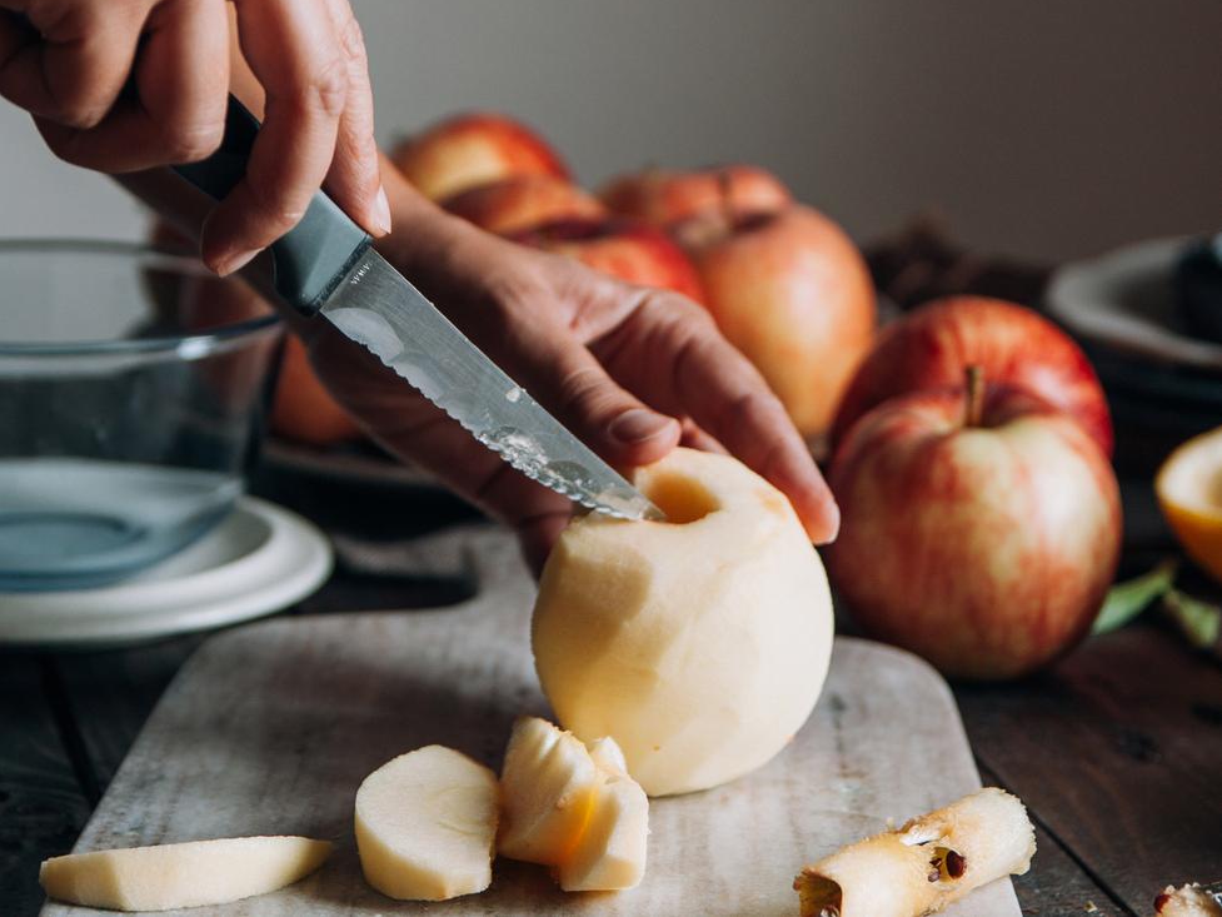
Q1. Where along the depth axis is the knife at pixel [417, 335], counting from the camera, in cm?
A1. 56.5

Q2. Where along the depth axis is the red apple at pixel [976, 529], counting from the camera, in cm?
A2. 65.0

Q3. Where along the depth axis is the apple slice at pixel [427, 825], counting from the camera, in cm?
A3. 52.9

